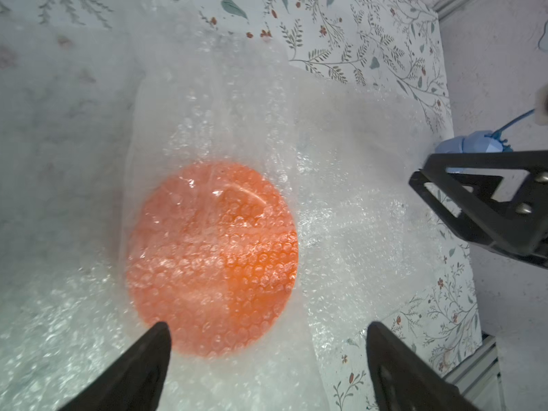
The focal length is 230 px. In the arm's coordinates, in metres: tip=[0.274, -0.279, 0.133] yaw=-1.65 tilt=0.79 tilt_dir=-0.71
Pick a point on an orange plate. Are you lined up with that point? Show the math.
Orange plate: at (211, 260)
Going straight down, the gripper lands at: (205, 287)
Error right in the picture ≈ 0.004 m
Error up in the picture ≈ 0.020 m
Picture right, in the arm's axes = (cos(yaw), sin(yaw)) = (cos(-1.65), sin(-1.65)) = (-0.079, -0.997)
Picture up, in the arm's axes = (-sin(yaw), cos(yaw)) = (0.997, -0.079)
Move = error right × picture right + error up × picture up = 0.004 × (-0.079, -0.997) + 0.020 × (0.997, -0.079) = (0.020, -0.006) m
Goal = tip + move = (0.274, -0.279) + (0.020, -0.006) = (0.294, -0.285) m
Distance to move = √(0.020² + (-0.006)²) = 0.021 m
Lined up (within 0.02 m)? 0.021 ≥ 0.02, so no
